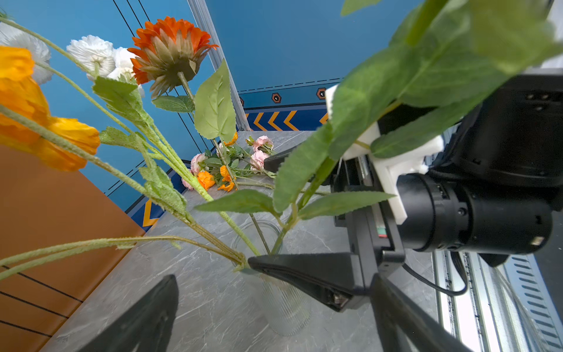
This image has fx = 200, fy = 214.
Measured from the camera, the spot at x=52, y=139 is 13.0 centimeters away.
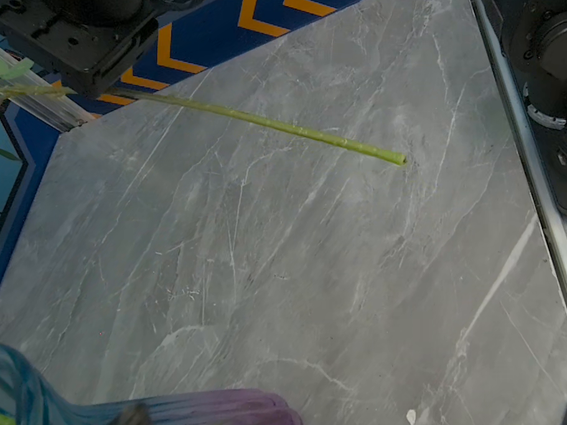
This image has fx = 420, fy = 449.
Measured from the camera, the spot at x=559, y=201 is 29.4 centimeters away.
